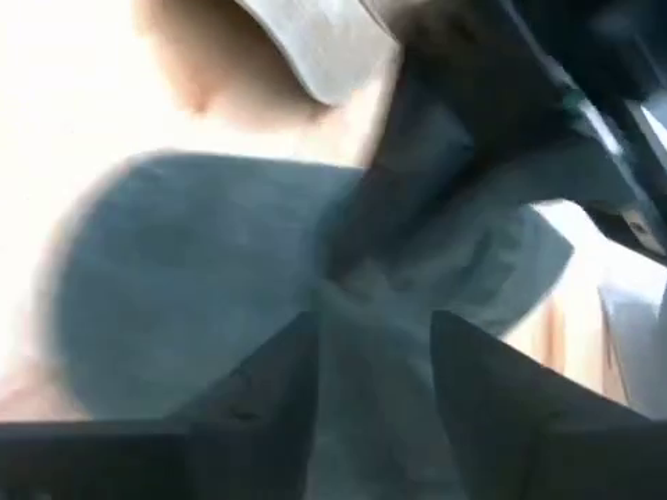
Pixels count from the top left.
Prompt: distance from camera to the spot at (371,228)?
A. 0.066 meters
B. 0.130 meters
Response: B.

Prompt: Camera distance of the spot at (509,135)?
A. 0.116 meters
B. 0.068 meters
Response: A.

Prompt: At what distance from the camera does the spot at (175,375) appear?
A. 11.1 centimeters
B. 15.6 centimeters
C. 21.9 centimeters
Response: B.

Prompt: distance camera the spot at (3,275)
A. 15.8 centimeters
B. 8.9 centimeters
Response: A.

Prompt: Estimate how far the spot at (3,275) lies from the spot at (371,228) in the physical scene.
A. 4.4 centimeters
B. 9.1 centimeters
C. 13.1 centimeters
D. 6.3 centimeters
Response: C.

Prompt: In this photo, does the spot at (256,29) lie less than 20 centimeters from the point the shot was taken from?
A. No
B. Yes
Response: A.

